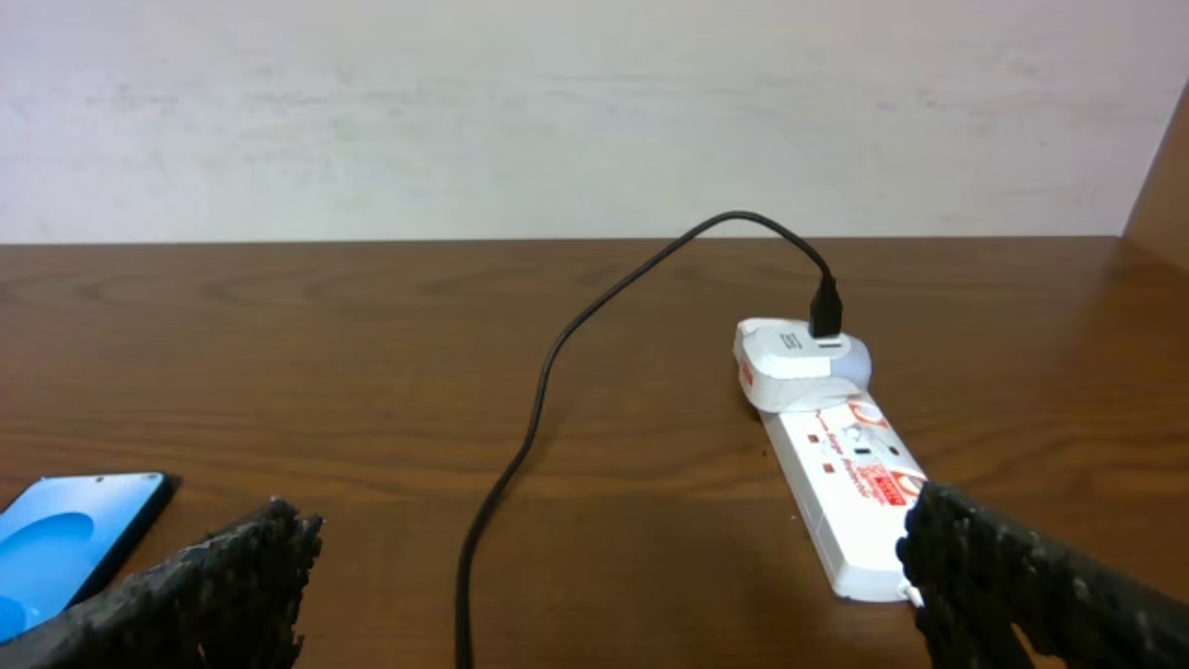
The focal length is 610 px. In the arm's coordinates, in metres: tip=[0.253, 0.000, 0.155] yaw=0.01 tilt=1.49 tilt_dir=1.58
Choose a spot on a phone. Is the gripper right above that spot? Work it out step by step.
Phone: pixel (77, 521)
Going straight down, the gripper lands: below the picture
Error right in the picture ≈ -0.258 m
Error up in the picture ≈ 0.148 m
Picture right, in the arm's axes = (cos(yaw), sin(yaw)) = (cos(0.01), sin(0.01)) = (1.000, 0.010)
Picture up, in the arm's axes = (-sin(yaw), cos(yaw)) = (-0.010, 1.000)
Move = error right * picture right + error up * picture up = -0.258 * (1.000, 0.010) + 0.148 * (-0.010, 1.000) = (-0.259, 0.145) m
Target = tip + move = (0.253, 0.000) + (-0.259, 0.145) = (-0.006, 0.145) m
Distance to move = sqrt((-0.259)^2 + 0.145^2) = 0.297 m
Lined up (within 0.02 m)? 0.297 >= 0.02, so no
